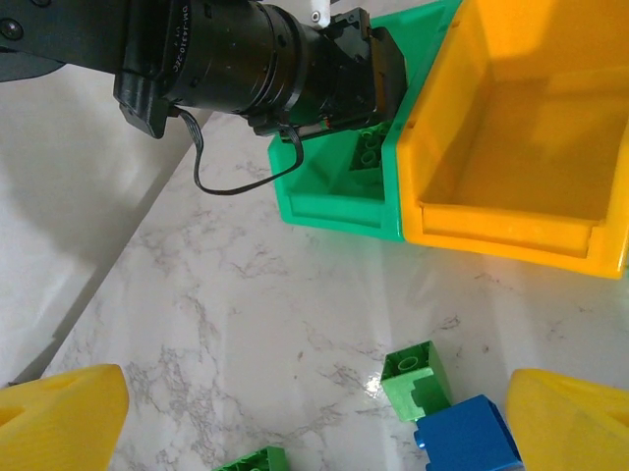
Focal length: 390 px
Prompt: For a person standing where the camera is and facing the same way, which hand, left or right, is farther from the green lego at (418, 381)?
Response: Left.

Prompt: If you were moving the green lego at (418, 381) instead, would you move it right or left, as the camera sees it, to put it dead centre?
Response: Left.

